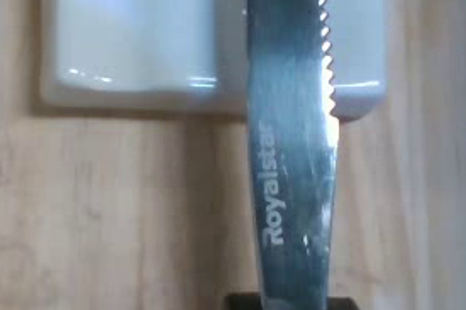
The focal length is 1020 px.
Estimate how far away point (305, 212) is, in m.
0.178
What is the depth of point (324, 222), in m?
0.177
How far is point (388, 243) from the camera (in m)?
0.237
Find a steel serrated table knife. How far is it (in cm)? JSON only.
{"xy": [292, 94], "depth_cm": 18.3}
